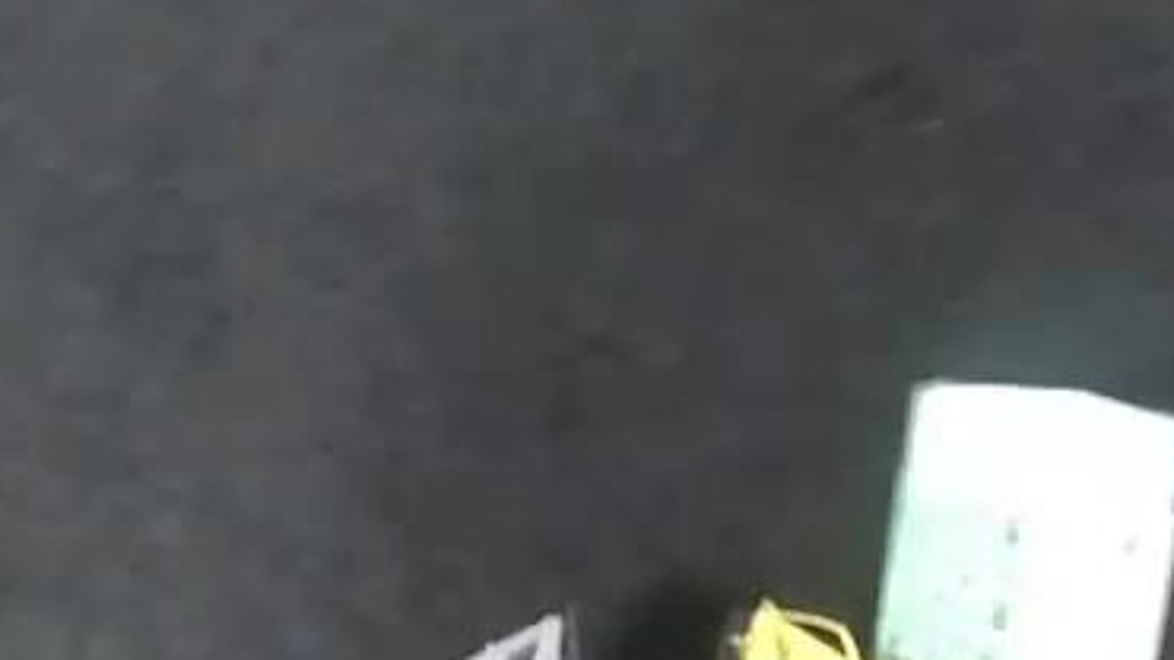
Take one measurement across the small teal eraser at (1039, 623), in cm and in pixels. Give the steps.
Actual span ≈ 2.7 cm
Endpoints: (881, 595), (1159, 645)
Span in the image = √((1159 - 881)² + (645 - 595)²) = 282 px
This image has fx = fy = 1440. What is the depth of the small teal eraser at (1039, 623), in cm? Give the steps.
Depth = focal length × actual span / span in the image = 1440 × 2.7 / 282 = 13.8 cm
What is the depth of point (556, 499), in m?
0.142
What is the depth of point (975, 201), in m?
0.140
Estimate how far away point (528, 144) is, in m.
0.142
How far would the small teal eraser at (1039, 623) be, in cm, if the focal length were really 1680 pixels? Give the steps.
Depth = focal length × actual span / span in the image = 1680 × 2.7 / 282 = 16.1 cm
